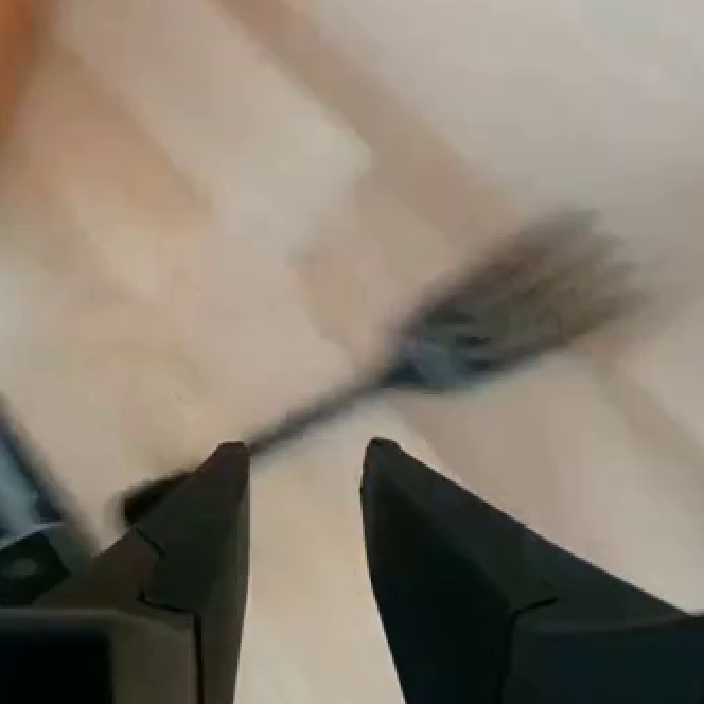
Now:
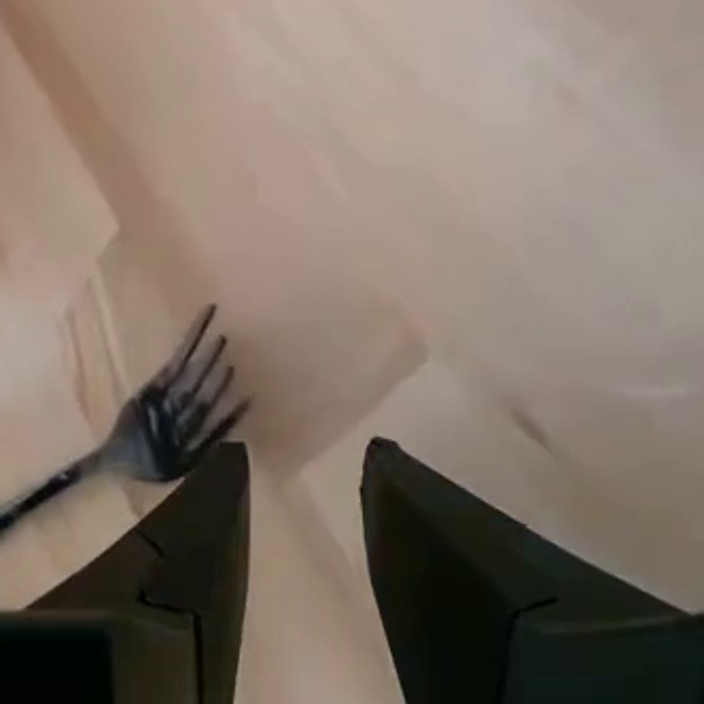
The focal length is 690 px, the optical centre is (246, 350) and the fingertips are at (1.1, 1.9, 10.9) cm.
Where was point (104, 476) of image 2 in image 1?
[365, 400]
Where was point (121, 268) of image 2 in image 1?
[375, 199]
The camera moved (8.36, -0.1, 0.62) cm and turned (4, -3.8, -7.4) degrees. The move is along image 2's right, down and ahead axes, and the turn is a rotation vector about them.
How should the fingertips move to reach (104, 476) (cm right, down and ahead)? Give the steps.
Match in image 1: (365, 400)
Lens distortion: small
With the camera's turn undone = (365, 400) rotated by (-4, 3.8, 7.4) degrees = (403, 468)
Disparity in x = 403 - 104 = 299 px
Pixels from centre = 403 - 246 = 157 px
Depth = (focal length * move right - pixels from centre * move ahead) / disparity = (690 * 8.36 - 157 * 0.62) / 299 = (5768.4 - 97.34) / 299 = 5671.06 / 299 = 19.0 cm
Right of the camera = (x - centre x) * depth / focal length = (104 - 246) * 19.0 / 690 = -3.9 cm
Down from the camera = (y - centre y) * depth / focal length = (476 - 350) * 19.0 / 690 = 3.5 cm
From the fingertips = (right, down, depth) - fingertips = (-3.9, 3.5, 19.0) - (1.1, 1.9, 10.9) = (-5.0, 1.6, 8.1) cm
Between the fingers? no
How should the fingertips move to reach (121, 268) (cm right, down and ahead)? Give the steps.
Match in image 1: (375, 199)
Lens distortion: small
With the camera's turn undone = (375, 199) rotated by (-4, 3.8, 7.4) degrees = (437, 268)
Disparity in x = 437 - 121 = 316 px
Pixels from centre = 437 - 246 = 191 px
Depth = (focal length * move right - pixels from centre * move ahead) / disparity = (690 * 8.36 - 191 * 0.62) / 316 = (5768.4 - 118.42) / 316 = 5649.98 / 316 = 17.9 cm
Right of the camera = (x - centre x) * depth / focal length = (121 - 246) * 17.9 / 690 = -3.2 cm
Down from the camera = (y - centre y) * depth / focal length = (268 - 350) * 17.9 / 690 = -2.1 cm
From the fingertips = (right, down, depth) - fingertips = (-3.2, -2.1, 17.9) - (1.1, 1.9, 10.9) = (-4.3, -4.0, 7.0) cm
Between the fingers? no
